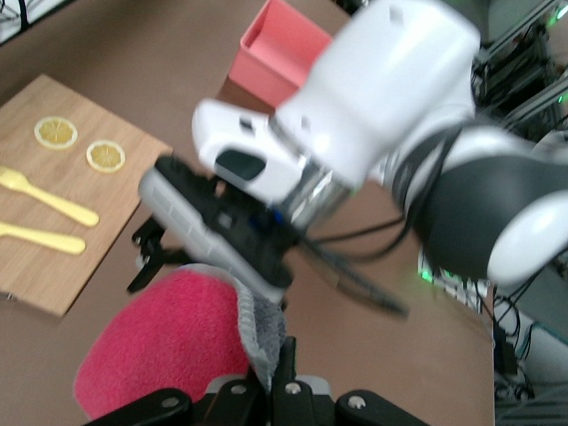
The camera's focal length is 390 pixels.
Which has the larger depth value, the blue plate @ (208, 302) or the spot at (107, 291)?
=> No blue plate visible.
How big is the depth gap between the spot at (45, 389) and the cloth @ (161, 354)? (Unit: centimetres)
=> 34.0 centimetres.
